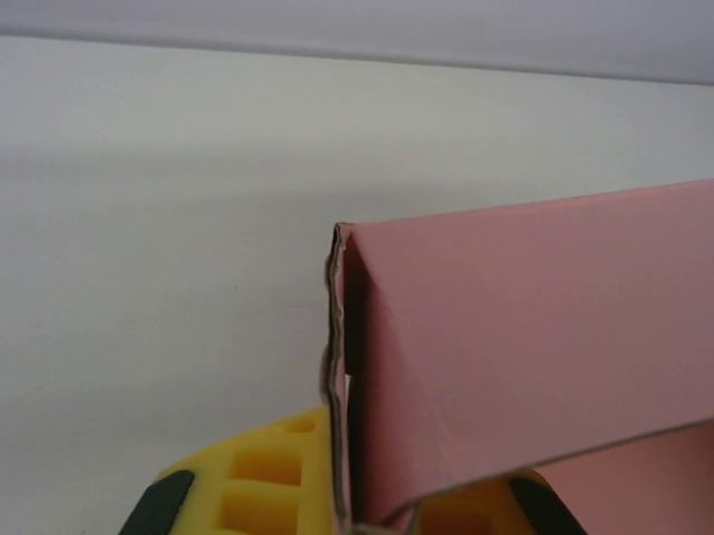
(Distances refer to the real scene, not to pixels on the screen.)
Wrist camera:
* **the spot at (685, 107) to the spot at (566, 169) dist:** 25.6 cm.
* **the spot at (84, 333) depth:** 24.5 cm.
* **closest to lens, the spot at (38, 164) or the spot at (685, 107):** The spot at (38, 164).
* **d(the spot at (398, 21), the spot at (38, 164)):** 36.0 cm.
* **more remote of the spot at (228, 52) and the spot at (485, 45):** The spot at (485, 45).
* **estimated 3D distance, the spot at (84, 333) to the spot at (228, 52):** 29.7 cm.
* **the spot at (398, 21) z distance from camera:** 45.6 cm.
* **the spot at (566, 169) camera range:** 41.7 cm.
